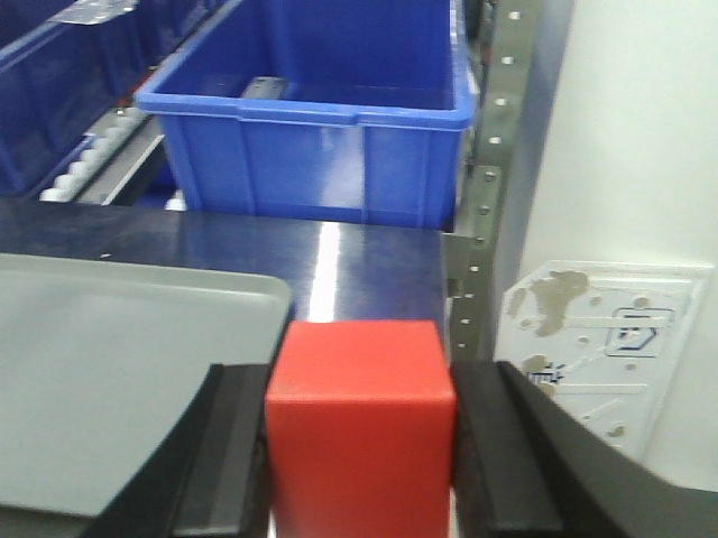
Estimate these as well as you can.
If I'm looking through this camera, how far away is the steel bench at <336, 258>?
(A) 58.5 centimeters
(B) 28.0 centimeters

A

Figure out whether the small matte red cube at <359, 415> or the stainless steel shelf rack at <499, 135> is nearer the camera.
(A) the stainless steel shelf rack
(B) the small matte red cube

B

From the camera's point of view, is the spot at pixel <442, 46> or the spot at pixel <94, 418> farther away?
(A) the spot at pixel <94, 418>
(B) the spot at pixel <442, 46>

B

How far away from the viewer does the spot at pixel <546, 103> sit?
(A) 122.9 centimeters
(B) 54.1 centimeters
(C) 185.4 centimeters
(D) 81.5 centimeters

D

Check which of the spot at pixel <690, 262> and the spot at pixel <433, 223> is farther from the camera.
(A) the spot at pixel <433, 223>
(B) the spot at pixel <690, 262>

B

